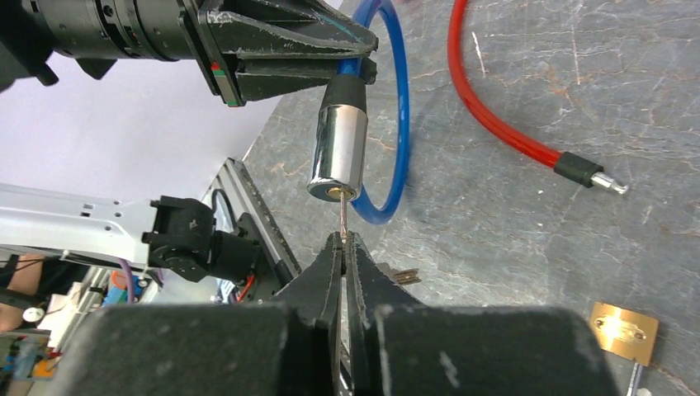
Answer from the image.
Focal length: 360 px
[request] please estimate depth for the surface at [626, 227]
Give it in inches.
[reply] Close to 8.7 in.
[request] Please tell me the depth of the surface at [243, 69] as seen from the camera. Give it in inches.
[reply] It's 7.8 in away.
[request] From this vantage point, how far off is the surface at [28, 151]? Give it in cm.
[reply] Its depth is about 58.5 cm.
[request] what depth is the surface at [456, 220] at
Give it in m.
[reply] 0.310 m from the camera.
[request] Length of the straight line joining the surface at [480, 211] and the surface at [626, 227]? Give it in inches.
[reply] 3.9 in
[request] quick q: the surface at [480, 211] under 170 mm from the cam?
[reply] No.
